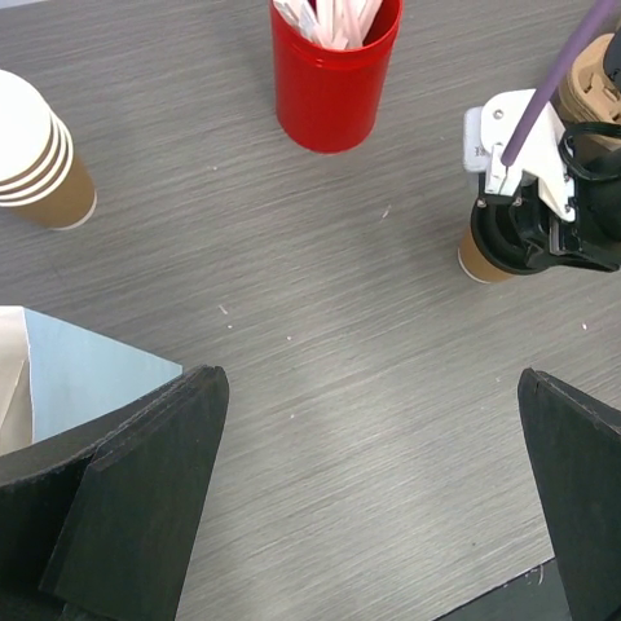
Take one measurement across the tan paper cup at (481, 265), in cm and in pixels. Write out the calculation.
True size ≈ 5.3 cm
Edge pixels: (461, 242), (496, 282)
Apparent size = √((496 − 461)² + (282 − 242)²) = 53 px
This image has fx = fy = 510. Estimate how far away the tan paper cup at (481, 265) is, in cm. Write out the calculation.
Distance = focal length × true size / apparent size = 510 × 5.3 / 53 = 51.0 cm
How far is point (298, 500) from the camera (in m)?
0.456
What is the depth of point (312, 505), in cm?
45.7
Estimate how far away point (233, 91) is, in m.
0.527
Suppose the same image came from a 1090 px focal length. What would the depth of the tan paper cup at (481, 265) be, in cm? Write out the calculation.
Distance = focal length × true size / apparent size = 1090 × 5.3 / 53 = 109.0 cm
